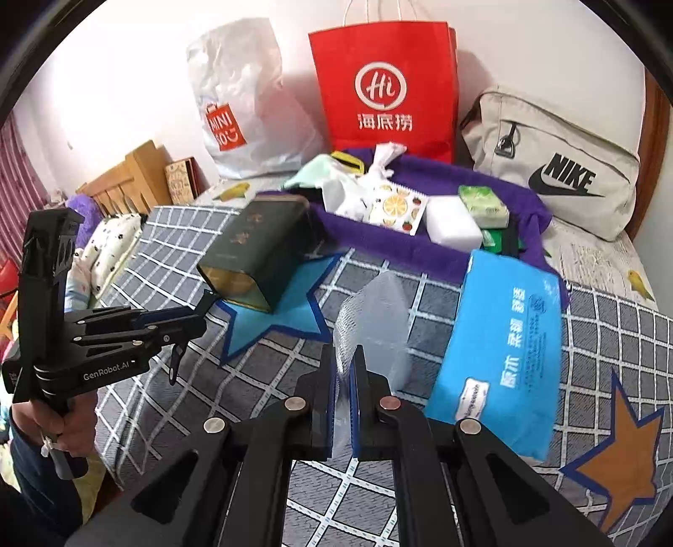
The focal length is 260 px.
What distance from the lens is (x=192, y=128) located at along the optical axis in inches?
23.80

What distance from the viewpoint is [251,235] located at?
240 mm

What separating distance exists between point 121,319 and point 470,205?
38.4 cm

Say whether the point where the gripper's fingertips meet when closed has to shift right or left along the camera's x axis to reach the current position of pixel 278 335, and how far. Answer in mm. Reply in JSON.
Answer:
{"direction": "left", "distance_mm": 61}

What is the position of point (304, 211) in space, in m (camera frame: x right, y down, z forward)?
(-0.041, -0.081, 0.273)

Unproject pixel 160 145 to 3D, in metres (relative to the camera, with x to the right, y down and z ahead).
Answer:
(-0.685, -0.531, 0.688)

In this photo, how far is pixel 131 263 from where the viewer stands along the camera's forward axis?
1.171ft

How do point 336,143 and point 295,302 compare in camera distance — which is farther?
point 336,143

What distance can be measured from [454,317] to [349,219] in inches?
5.80

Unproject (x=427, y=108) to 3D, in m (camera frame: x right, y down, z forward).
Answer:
(0.132, -0.274, 0.316)

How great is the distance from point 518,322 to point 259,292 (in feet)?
0.701

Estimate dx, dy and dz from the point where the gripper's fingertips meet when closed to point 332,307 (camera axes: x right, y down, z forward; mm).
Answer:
(-10, -16, 118)

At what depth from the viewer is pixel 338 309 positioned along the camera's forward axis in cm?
24.5

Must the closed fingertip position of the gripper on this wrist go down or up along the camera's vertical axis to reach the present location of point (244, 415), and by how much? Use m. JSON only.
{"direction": "down", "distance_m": 0.070}

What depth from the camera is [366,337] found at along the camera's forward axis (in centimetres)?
14.2

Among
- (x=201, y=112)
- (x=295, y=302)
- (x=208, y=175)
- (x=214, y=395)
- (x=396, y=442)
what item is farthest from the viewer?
(x=208, y=175)

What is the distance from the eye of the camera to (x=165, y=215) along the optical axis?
1.370ft

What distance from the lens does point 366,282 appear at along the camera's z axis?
0.263 meters

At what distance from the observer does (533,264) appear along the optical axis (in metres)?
0.209

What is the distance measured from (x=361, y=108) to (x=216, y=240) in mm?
321

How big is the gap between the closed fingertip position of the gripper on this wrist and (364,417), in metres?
0.056

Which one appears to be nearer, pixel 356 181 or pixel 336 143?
pixel 356 181

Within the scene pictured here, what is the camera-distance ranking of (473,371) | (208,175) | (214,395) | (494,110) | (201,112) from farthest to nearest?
(208,175) → (201,112) → (494,110) → (214,395) → (473,371)

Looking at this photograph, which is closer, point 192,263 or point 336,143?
point 192,263

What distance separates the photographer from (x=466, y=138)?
13.57 inches

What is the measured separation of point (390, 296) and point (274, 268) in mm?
128

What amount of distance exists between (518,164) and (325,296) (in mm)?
340
